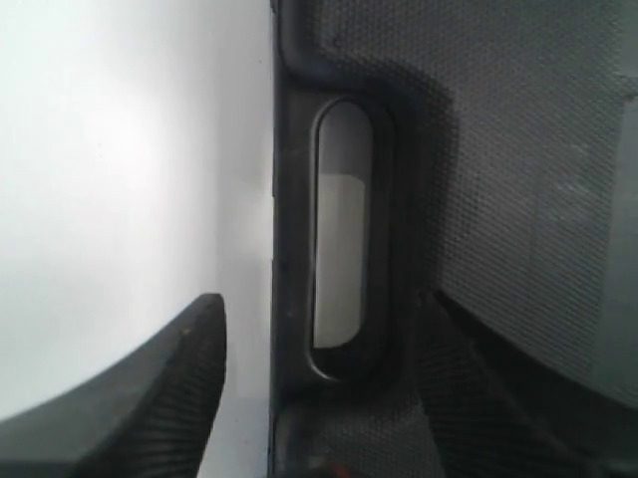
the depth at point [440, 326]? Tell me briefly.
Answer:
Approximately 102 mm.
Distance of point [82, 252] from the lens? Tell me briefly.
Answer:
Somewhere near 188 mm.
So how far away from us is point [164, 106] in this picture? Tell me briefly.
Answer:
185 mm, roughly.
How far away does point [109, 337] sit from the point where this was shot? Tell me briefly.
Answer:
The camera is 194 mm from point [109, 337].
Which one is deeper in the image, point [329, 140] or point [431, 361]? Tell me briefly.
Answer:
Point [329, 140], it's more distant.
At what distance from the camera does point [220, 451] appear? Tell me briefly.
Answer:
It's roughly 209 mm from the lens.
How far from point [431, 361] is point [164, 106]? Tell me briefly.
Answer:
About 134 mm apart.
